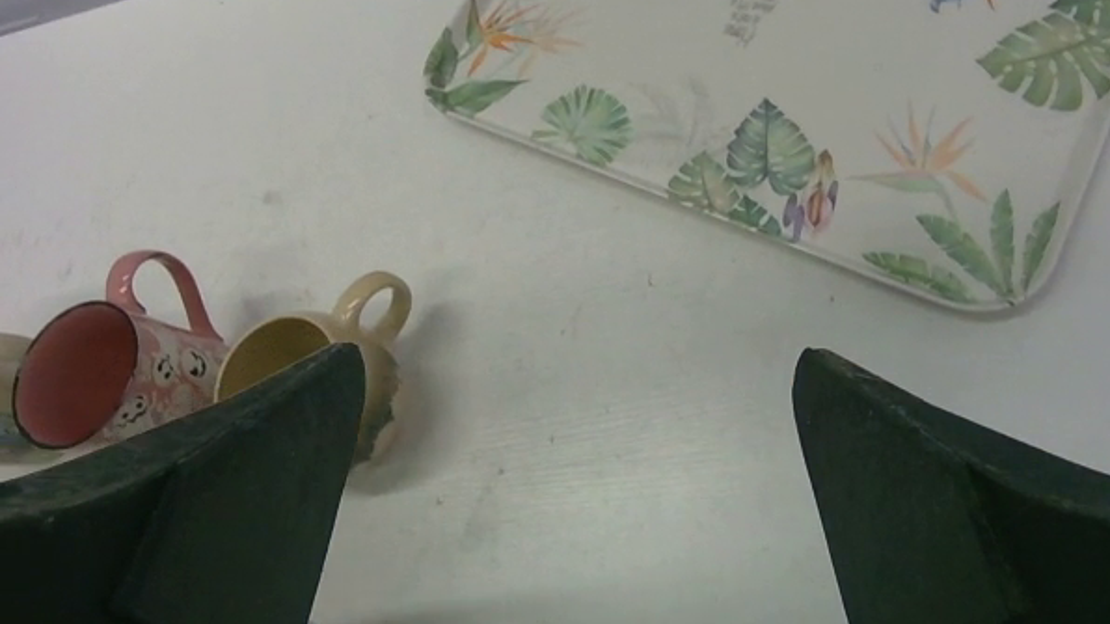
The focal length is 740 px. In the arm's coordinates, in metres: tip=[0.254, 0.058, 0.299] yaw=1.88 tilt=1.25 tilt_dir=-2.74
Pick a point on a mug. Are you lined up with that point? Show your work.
Mug: at (287, 339)
Where the gripper would land if lowered straight down: (720, 482)
Offset right in the picture ≈ -0.243 m
Offset up in the picture ≈ 0.081 m
Picture right, in the arm's axes = (cos(yaw), sin(yaw)) = (cos(1.88), sin(1.88)) = (-0.304, 0.953)
Picture up, in the arm's axes = (-sin(yaw), cos(yaw)) = (-0.953, -0.304)
Move = offset right × picture right + offset up × picture up = -0.243 × (-0.304, 0.953) + 0.081 × (-0.953, -0.304) = (-0.003, -0.256) m
Goal = tip + move = (0.254, 0.058) + (-0.003, -0.256) = (0.251, -0.198) m
Length of the move = √((-0.003)² + (-0.256)²) = 0.256 m
Lined up (within 0.02 m)? 0.256 ≥ 0.02, so no
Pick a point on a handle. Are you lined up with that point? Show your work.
Handle: at (349, 306)
Where the gripper would land if lowered straight down: (720, 482)
Offset right in the picture ≈ -0.200 m
Offset up in the picture ≈ 0.096 m
Picture right, in the arm's axes = (cos(yaw), sin(yaw)) = (cos(1.88), sin(1.88)) = (-0.304, 0.953)
Picture up, in the arm's axes = (-sin(yaw), cos(yaw)) = (-0.953, -0.304)
Move = offset right × picture right + offset up × picture up = -0.200 × (-0.304, 0.953) + 0.096 × (-0.953, -0.304) = (-0.031, -0.220) m
Goal = tip + move = (0.254, 0.058) + (-0.031, -0.220) = (0.223, -0.162) m
Length of the move = √((-0.031)² + (-0.220)²) = 0.222 m
Lined up (within 0.02 m)? 0.222 ≥ 0.02, so no
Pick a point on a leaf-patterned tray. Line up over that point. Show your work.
Leaf-patterned tray: at (863, 56)
Where the gripper would land if lowered straight down: (720, 482)
Offset right in the picture ≈ 0.110 m
Offset up in the picture ≈ 0.265 m
Picture right, in the arm's axes = (cos(yaw), sin(yaw)) = (cos(1.88), sin(1.88)) = (-0.304, 0.953)
Picture up, in the arm's axes = (-sin(yaw), cos(yaw)) = (-0.953, -0.304)
Move = offset right × picture right + offset up × picture up = 0.110 × (-0.304, 0.953) + 0.265 × (-0.953, -0.304) = (-0.286, 0.024) m
Goal = tip + move = (0.254, 0.058) + (-0.286, 0.024) = (-0.032, 0.082) m
Length of the move = √((-0.286)² + 0.024²) = 0.287 m
Lined up before moving (within 0.02 m)? 0.287 ≥ 0.02, so no
